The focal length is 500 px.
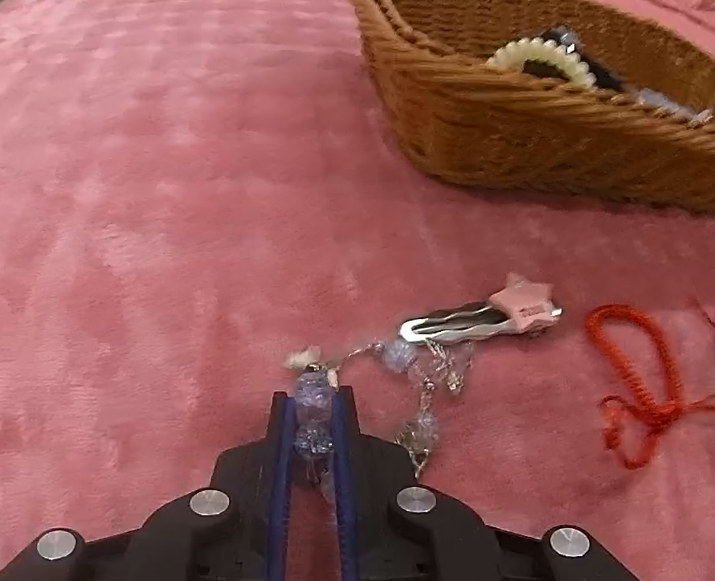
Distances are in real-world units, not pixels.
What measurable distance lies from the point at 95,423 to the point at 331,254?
0.093 metres

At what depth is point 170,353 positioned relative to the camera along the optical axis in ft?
0.434

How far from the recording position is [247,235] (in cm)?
16.7

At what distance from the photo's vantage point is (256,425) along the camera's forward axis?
0.124 m

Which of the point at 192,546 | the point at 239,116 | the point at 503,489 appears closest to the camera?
the point at 192,546

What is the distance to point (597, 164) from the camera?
7.35 inches

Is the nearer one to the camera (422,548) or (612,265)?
(422,548)

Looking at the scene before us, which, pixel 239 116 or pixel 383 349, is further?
pixel 239 116

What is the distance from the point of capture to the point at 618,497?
123 millimetres

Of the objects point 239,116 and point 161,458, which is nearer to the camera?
point 161,458

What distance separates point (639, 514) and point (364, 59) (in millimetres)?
263

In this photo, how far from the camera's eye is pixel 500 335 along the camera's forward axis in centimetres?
15.5

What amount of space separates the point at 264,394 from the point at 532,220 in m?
0.131

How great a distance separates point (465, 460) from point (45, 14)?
0.440 metres

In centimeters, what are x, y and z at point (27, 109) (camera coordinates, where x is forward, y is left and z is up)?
(20.7, 17.3, 9.6)

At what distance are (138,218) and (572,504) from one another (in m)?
0.170

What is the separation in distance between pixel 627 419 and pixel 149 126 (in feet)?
0.743

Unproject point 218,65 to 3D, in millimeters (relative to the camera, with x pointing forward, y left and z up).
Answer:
(251, 76, 127)

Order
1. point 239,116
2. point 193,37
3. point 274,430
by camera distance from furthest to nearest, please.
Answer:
point 193,37 > point 239,116 > point 274,430

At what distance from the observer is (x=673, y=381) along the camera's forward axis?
0.152 metres

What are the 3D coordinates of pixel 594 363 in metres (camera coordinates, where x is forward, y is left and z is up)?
(0.153, -0.080, -0.025)

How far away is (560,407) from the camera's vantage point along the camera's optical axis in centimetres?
14.0

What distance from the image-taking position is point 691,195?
211 mm
